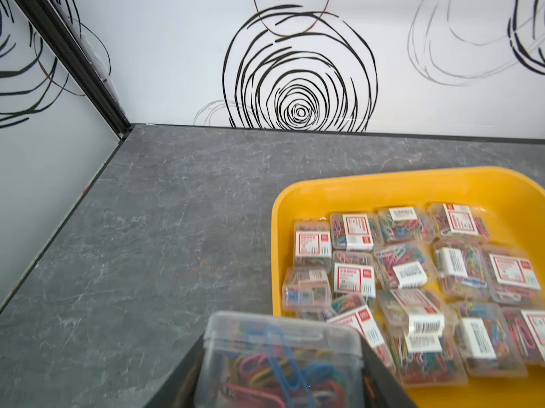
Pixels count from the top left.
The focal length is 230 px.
The range from the camera to the point at (509, 326) is 24.3 centimeters.
Comparing the point at (97, 321) and the point at (458, 303), the more distant object is the point at (97, 321).
Out of the point at (542, 303) and the point at (330, 112), closest to the camera is the point at (542, 303).
